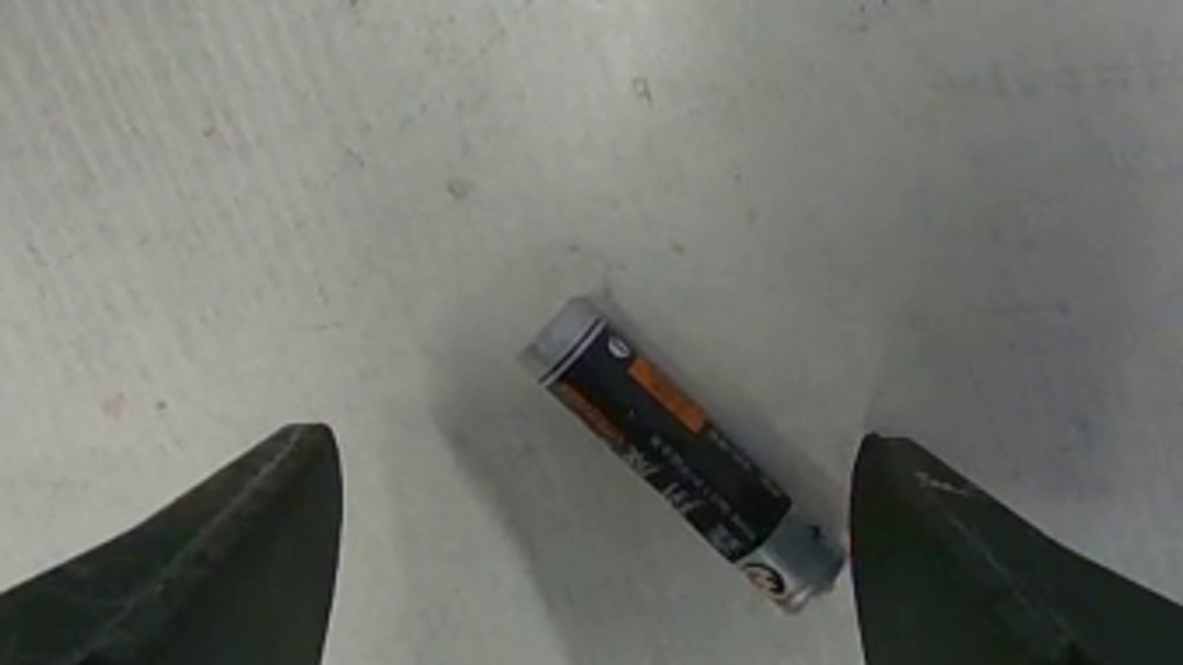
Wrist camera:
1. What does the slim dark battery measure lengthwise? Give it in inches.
1.7
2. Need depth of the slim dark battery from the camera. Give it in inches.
6.0
